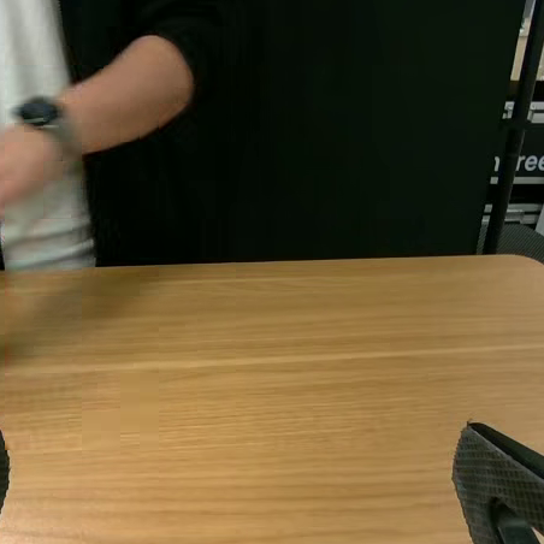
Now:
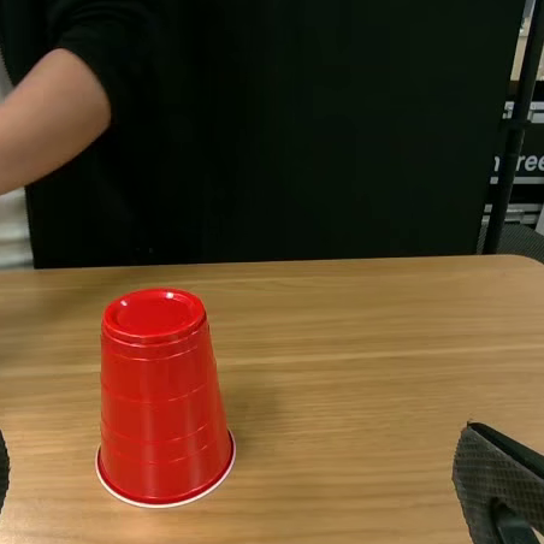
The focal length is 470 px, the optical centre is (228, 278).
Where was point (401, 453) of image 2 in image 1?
[401, 453]
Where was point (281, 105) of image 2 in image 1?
[281, 105]
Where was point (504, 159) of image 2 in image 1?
[504, 159]
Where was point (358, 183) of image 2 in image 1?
[358, 183]
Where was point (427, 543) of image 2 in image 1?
[427, 543]
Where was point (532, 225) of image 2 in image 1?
[532, 225]
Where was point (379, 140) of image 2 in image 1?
[379, 140]
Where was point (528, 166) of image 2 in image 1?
[528, 166]
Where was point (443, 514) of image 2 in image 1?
[443, 514]
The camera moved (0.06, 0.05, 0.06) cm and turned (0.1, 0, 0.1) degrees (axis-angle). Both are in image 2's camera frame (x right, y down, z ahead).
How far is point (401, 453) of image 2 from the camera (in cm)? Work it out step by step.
Match in image 1: (401, 453)
Lens distortion: small
Corrected for the turn = (401, 453) rotated by (-0.1, 0, -0.1) degrees = (401, 454)
Disparity in y = 454 - 453 = 1 px, too small to triangulate
Depth ≈ 32.9 cm
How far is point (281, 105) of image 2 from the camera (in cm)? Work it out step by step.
Match in image 1: (281, 105)
Lens distortion: small
Corrected for the turn = (281, 105) rotated by (-0.1, 0, -0.1) degrees = (281, 106)
Disparity in y = 106 - 105 = 1 px, too small to triangulate
Depth ≈ 74.1 cm
